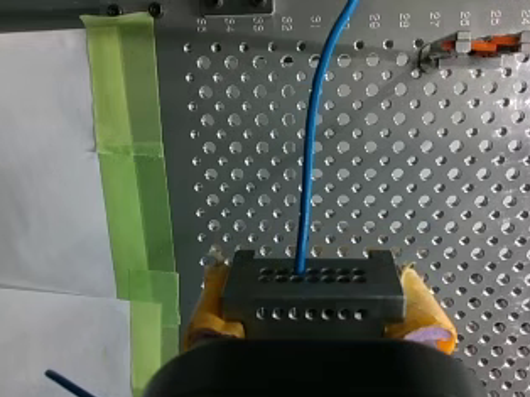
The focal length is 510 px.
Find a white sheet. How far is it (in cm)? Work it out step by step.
Position in the image: (24, 213)
Endpoints: (29, 32), (29, 288)
Size in pixels = 288 - 32 = 256 px
True size: about 20.0 cm
Depth = focal length * true size / size in pixels = 510 * 20.0 / 256 = 39.8 cm
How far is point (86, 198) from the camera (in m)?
0.396
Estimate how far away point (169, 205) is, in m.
0.392
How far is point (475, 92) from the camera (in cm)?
35.3
